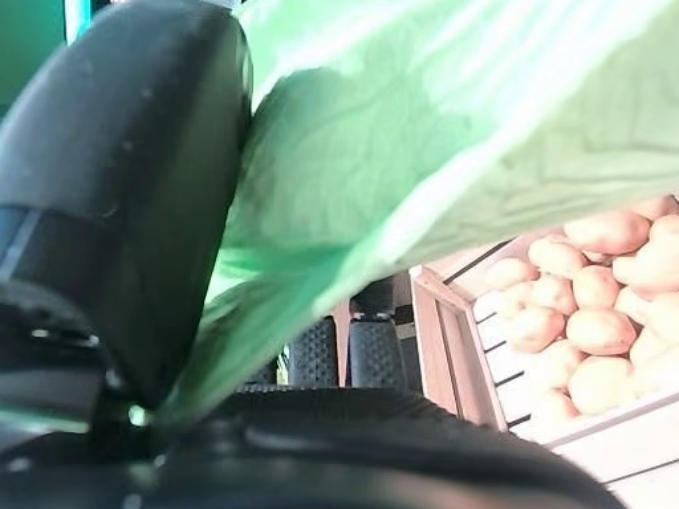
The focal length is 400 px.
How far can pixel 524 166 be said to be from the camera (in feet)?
0.283

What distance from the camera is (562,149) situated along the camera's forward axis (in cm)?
8.8

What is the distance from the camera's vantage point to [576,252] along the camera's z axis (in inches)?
24.76

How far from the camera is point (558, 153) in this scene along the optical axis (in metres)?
0.087

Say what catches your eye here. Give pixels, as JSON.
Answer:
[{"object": "pale green leaf", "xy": [440, 114]}]

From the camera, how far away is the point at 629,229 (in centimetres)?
56.4
